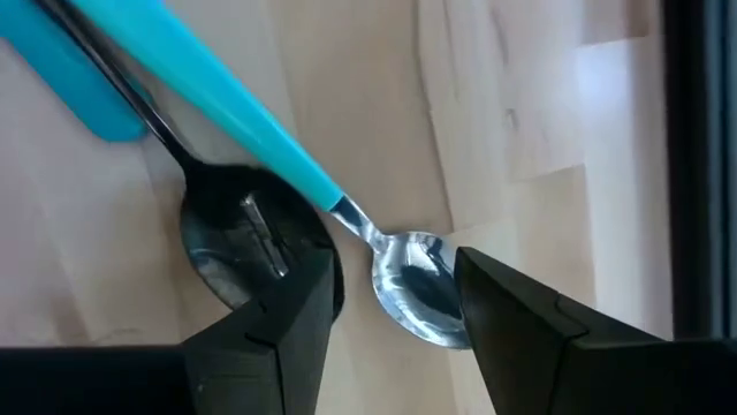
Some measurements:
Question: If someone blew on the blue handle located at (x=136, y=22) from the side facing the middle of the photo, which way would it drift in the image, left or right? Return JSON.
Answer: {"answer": "left"}

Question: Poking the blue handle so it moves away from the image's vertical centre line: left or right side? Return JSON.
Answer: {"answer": "right"}

